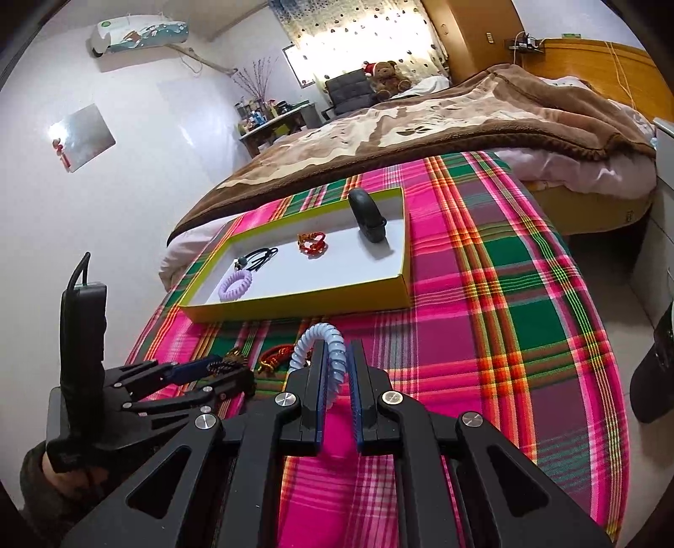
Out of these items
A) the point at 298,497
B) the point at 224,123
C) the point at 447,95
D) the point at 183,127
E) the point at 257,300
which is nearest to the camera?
the point at 298,497

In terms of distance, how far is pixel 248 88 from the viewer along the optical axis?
6.963 feet

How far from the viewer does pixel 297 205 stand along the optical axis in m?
0.45

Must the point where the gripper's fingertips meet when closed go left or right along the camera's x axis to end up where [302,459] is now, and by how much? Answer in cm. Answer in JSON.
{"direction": "left", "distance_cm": 2.2}

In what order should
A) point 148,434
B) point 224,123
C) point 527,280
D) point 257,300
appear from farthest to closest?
1. point 224,123
2. point 257,300
3. point 527,280
4. point 148,434

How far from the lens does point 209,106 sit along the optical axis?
1794mm

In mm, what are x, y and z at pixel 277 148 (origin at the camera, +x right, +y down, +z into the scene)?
(-342, -796, 1365)

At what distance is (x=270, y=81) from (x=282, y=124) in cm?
58.1

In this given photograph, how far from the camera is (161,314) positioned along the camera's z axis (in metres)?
0.37

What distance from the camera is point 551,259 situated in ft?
0.53

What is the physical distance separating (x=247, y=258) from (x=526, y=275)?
1.148 feet

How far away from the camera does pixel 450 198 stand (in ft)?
0.91

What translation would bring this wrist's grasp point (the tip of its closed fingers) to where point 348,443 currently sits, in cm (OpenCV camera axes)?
(0.7, 6.2, 0.8)

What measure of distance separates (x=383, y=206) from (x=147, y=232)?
5.244 ft

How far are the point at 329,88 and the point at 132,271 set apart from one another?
2.32m

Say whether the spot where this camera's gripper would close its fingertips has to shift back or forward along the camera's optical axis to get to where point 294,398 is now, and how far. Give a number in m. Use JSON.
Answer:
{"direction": "back", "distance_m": 0.057}

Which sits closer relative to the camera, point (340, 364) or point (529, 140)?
point (340, 364)

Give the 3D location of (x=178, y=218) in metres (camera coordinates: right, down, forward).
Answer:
(-1.090, -0.453, 1.529)

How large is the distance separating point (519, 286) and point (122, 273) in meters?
1.64

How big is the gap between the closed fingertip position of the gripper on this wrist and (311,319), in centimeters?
10.3

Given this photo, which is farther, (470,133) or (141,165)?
(141,165)

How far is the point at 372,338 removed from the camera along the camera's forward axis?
0.625 feet

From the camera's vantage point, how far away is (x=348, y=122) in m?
1.30

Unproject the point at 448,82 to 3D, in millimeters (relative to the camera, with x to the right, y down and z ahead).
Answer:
(1013, -1785, 1630)

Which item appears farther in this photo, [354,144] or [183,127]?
[183,127]

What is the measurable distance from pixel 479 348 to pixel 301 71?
2.92 meters

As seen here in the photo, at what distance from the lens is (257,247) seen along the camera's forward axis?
0.38 meters
